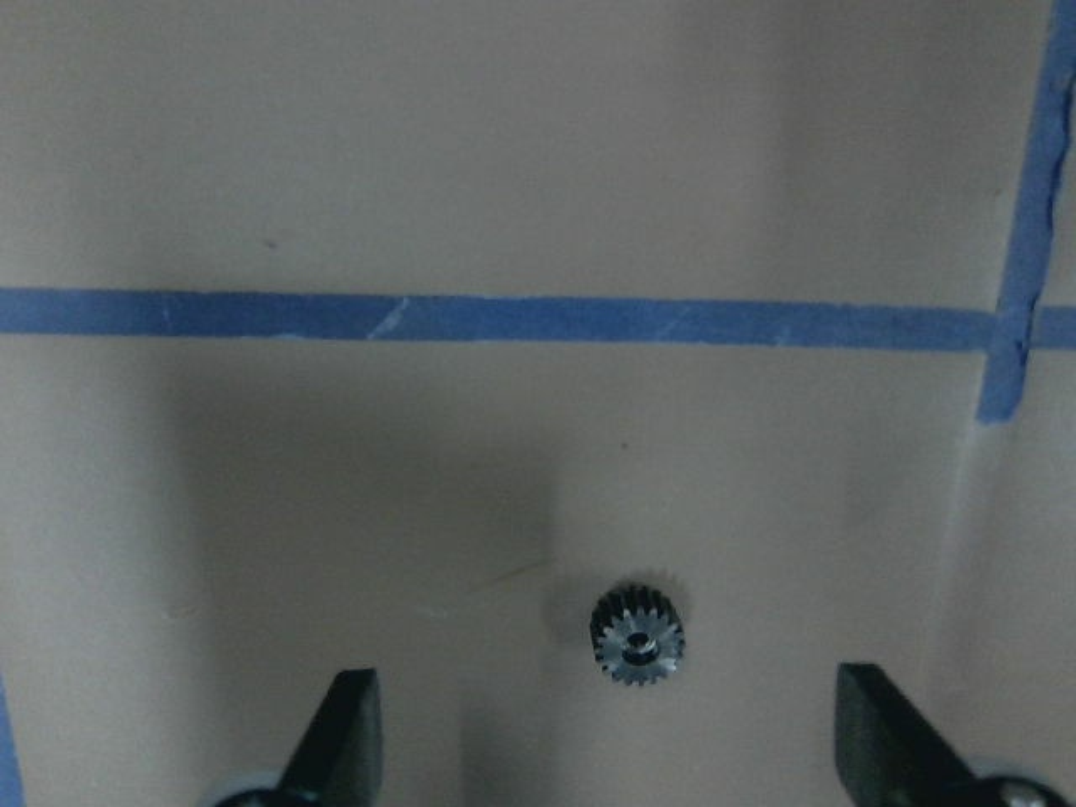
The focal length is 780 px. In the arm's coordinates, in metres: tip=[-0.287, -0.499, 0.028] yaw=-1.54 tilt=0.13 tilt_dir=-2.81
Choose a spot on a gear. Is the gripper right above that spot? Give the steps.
Gear: at (636, 631)
Going straight down, the gripper lands at: (590, 620)
Gap right in the image: about 0.010 m
Gap up in the image: about -0.001 m
Image right, in the arm's axes = (cos(yaw), sin(yaw)) = (cos(-1.54), sin(-1.54)) = (0.031, -1.000)
Image up, in the arm's axes = (-sin(yaw), cos(yaw)) = (1.000, 0.031)
Move = gap right * image right + gap up * image up = 0.010 * (0.031, -1.000) + (-0.001) * (1.000, 0.031) = (-0.001, -0.010) m
New position = tip + move = (-0.287, -0.499) + (-0.001, -0.010) = (-0.288, -0.509) m
Length of the move = sqrt((-0.001)^2 + (-0.010)^2) = 0.010 m
Lined up (within 0.02 m)? 0.010 < 0.02, so yes
